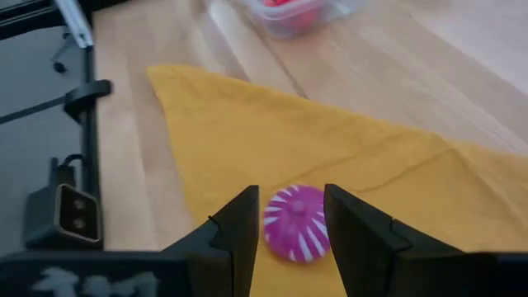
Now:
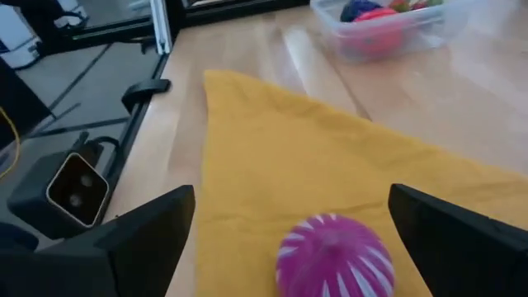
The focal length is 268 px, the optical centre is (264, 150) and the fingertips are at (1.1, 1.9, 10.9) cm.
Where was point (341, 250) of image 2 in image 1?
[306, 212]
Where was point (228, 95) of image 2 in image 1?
[178, 90]
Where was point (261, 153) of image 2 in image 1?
[224, 141]
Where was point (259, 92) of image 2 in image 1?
[206, 83]
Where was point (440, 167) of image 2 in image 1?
[360, 130]
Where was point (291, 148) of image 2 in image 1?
[248, 132]
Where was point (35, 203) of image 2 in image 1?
[50, 236]
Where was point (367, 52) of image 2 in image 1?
[292, 28]
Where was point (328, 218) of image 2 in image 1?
[293, 190]
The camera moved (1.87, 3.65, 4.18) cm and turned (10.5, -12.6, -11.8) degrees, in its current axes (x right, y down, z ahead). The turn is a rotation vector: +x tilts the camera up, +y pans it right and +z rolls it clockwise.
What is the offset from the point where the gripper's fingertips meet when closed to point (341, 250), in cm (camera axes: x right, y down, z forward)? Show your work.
Match in image 1: (306, 212)
Lens distortion: small
Corrected for the turn = (306, 212) rotated by (-10.5, 12.6, 11.8) degrees = (353, 287)
Shift in y = 287 - 250 = 37 px
Pixels from centre = 287 - 150 = 137 px
Depth = (focal length * move down - pixels from centre * move ahead) / shift = (268 * 3.65 - 137 * 4.18) / 37 = (978.2 - 572.66) / 37 = 405.54 / 37 = 11.0 cm
Right of the camera = (x - centre x) * depth / focal length = (341 - 264) * 11.0 / 268 = 3.2 cm
Down from the camera = (y - centre y) * depth / focal length = (250 - 150) * 11.0 / 268 = 4.1 cm
Offset = (right, down, depth) - fingertips = (3.2, 4.1, 11.0) - (1.1, 1.9, 10.9) = (2.1, 2.2, 0.1) cm
Is that point where the fingertips would close? no
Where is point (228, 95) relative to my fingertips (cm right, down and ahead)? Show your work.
Match in image 1: (178, 90)
Lens distortion: small
Corrected for the turn = (178, 90) rotated by (-10.5, 12.6, 11.8) degrees = (249, 132)
Shift in y = 132 - 95 = 37 px
Pixels from centre = 132 - 150 = -18 px
Depth = (focal length * move down - pixels from centre * move ahead) / shift = (268 * 3.65 - (-18) * 4.18) / 37 = (978.2 - (-75.24)) / 37 = 1053.44 / 37 = 28.5 cm
Right of the camera = (x - centre x) * depth / focal length = (228 - 264) * 28.5 / 268 = -3.8 cm
Down from the camera = (y - centre y) * depth / focal length = (95 - 150) * 28.5 / 268 = -5.8 cm
Offset = (right, down, depth) - fingertips = (-3.8, -5.8, 28.5) - (1.1, 1.9, 10.9) = (-4.9, -7.7, 17.6) cm
Is that point where the fingertips would close? no
